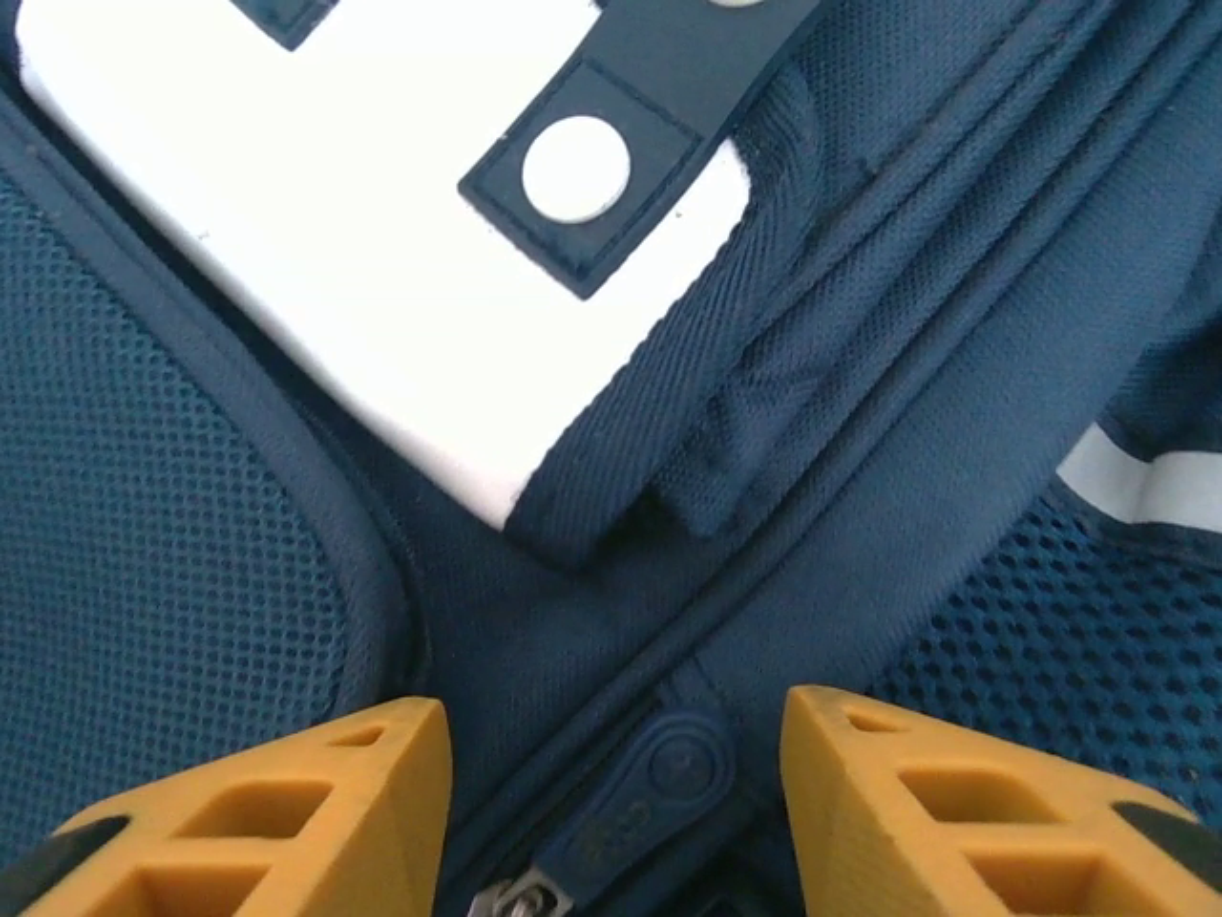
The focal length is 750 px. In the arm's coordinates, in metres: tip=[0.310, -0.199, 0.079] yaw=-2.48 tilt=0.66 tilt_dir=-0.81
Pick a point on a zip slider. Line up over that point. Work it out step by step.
Zip slider: at (673, 774)
Spot straight below the gripper: (612, 719)
Error right in the picture ≈ 0.007 m
Error up in the picture ≈ -0.007 m
Picture right, in the arm's axes = (cos(yaw), sin(yaw)) = (cos(-2.48), sin(-2.48)) = (-0.789, -0.614)
Picture up, in the arm's axes = (-sin(yaw), cos(yaw)) = (0.614, -0.789)
Move = error right × picture right + error up × picture up = 0.007 × (-0.789, -0.614) + (-0.007) × (0.614, -0.789) = (-0.010, 0.001) m
Goal = tip + move = (0.310, -0.199) + (-0.010, 0.001) = (0.300, -0.198) m
Distance to move = √((-0.010)² + 0.001²) = 0.010 m
Lined up before moving (within 0.02 m)? 0.010 < 0.02, so yes
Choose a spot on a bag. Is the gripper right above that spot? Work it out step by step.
Bag: at (812, 488)
Spot straight below the gripper: (612, 719)
Error right in the picture ≈ 0.026 m
Error up in the picture ≈ 0.030 m
Picture right, in the arm's axes = (cos(yaw), sin(yaw)) = (cos(-2.48), sin(-2.48)) = (-0.789, -0.614)
Picture up, in the arm's axes = (-sin(yaw), cos(yaw)) = (0.614, -0.789)
Move = error right × picture right + error up × picture up = 0.026 × (-0.789, -0.614) + 0.030 × (0.614, -0.789) = (-0.002, -0.040) m
Goal = tip + move = (0.310, -0.199) + (-0.002, -0.040) = (0.308, -0.239) m
Distance to move = √((-0.002)² + (-0.040)²) = 0.040 m
Lined up (within 0.02 m)? 0.040 ≥ 0.02, so no
